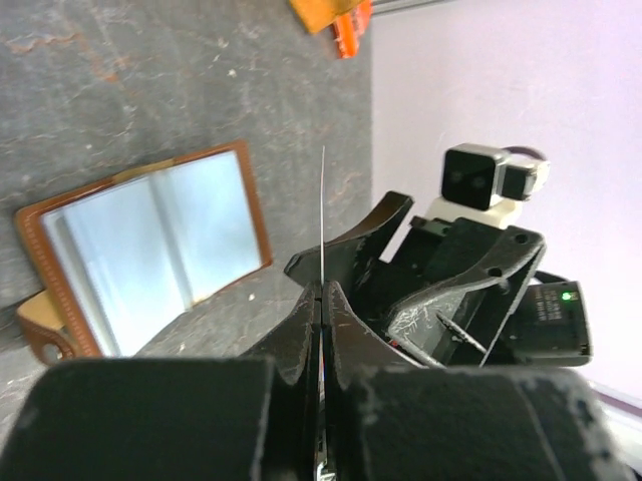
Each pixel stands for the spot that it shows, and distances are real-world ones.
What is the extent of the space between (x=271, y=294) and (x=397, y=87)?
23.54 inches

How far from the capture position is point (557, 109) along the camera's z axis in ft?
2.377

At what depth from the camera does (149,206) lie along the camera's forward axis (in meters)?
0.240

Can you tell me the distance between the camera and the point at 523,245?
0.234m

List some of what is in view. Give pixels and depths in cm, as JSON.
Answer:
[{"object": "orange printed packet", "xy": [331, 15], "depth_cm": 49.8}]

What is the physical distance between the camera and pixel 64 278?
0.638 ft

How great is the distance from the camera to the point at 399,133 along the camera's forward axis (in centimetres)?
81.8

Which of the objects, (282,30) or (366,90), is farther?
(366,90)

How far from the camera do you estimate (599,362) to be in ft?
2.258

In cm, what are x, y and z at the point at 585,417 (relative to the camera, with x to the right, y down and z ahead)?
(2.0, 1.4, 3.1)

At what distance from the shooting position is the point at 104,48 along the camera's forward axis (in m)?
0.224

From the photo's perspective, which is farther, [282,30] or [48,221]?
[282,30]

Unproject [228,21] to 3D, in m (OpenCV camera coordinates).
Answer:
(-0.086, -0.191, 0.338)

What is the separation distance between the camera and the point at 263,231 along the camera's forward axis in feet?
1.024

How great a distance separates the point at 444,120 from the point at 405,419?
0.836 meters

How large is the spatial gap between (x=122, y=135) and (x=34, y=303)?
0.107 meters

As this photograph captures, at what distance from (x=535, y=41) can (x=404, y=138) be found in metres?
0.298

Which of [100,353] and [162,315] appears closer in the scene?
[100,353]
